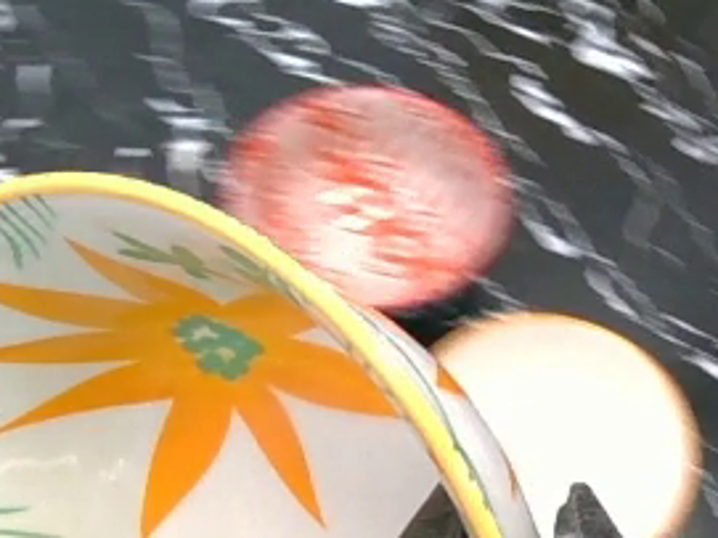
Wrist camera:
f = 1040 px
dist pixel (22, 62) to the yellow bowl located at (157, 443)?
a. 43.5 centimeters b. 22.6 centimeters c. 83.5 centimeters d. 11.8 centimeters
a
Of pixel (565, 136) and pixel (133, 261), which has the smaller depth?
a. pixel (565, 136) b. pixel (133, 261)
b
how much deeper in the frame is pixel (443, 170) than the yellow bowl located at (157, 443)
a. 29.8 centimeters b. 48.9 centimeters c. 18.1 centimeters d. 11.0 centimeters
a
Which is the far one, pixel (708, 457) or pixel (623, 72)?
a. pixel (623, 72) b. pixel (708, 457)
a
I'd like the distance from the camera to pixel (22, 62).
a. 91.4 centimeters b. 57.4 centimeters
b
